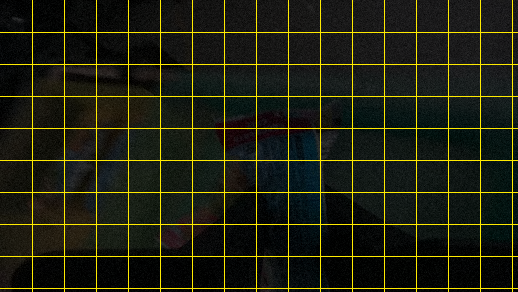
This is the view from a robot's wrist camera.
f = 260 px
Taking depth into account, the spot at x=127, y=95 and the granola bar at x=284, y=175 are two hundred fifty-seven millimetres apart.
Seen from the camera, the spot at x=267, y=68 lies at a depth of one thousand three hundred eighty millimetres.
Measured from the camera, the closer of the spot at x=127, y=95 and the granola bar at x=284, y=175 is the granola bar at x=284, y=175.
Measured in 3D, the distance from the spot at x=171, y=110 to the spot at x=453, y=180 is two hundred forty-three millimetres.
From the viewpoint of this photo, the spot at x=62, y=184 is three hundred thirty-six millimetres away.
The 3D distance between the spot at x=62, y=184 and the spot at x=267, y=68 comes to one thousand one hundred seventy-eight millimetres.
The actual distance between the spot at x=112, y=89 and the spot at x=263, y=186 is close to two hundred seventy millimetres.
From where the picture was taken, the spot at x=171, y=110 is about two hundred sixty-four millimetres away.
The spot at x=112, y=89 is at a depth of two hundred eighty-four millimetres.
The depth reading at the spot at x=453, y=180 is one hundred sixty-seven millimetres.
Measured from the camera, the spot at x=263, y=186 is eighty-three millimetres away.
